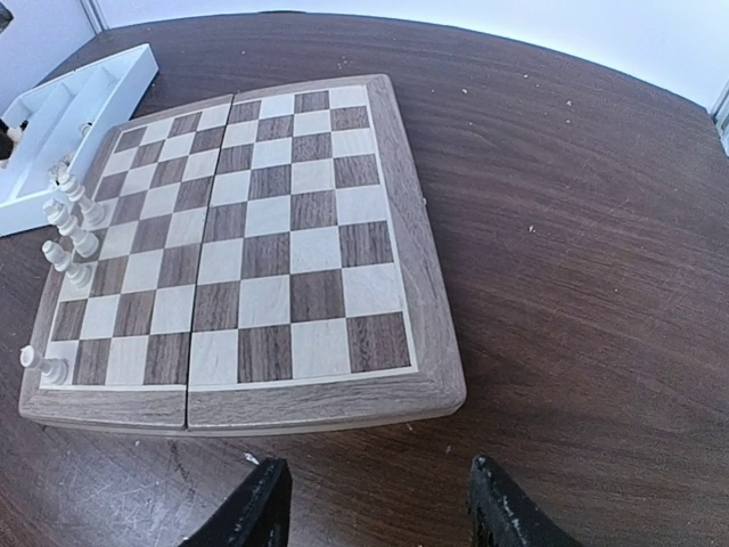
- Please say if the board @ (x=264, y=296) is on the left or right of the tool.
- Left.
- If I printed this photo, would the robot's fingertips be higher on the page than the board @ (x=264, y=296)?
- No.
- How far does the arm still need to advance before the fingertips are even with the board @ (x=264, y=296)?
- Approx. 4.9 in.
